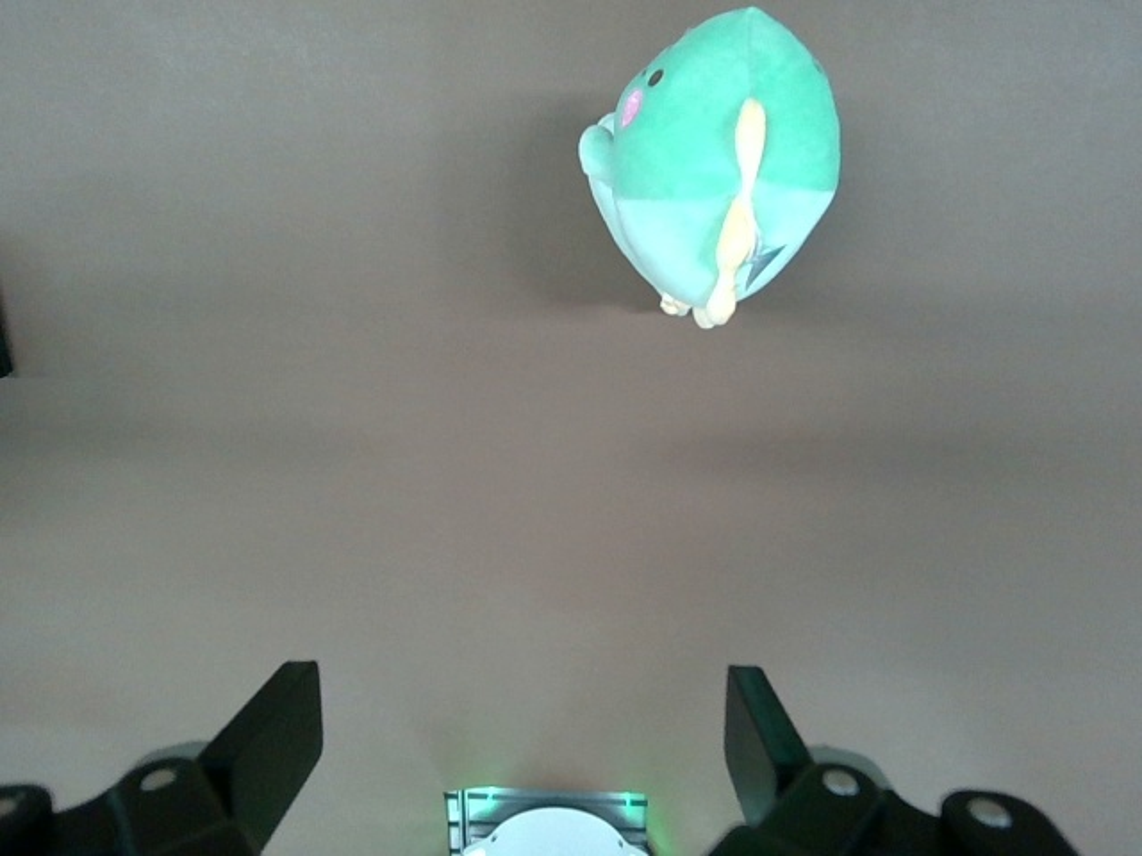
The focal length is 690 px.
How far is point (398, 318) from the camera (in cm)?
49.1
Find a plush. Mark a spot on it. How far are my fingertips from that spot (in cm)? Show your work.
Where the fingertips would meet: at (530, 682), depth ≈ 16.4 cm
Plush: at (711, 168), depth ≈ 28.3 cm
Ahead = object depth - fingertip depth = 28.3 - 16.4 = 11.9 cm
Right of the fingertips ≈ 6.7 cm
Down from the fingertips ≈ -16.8 cm
Total distance = √(ahead² + right² + down²) = √(11.9² + 6.7² + (-16.8)²) = 21.7 cm
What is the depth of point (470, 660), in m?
0.604
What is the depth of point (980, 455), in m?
0.519
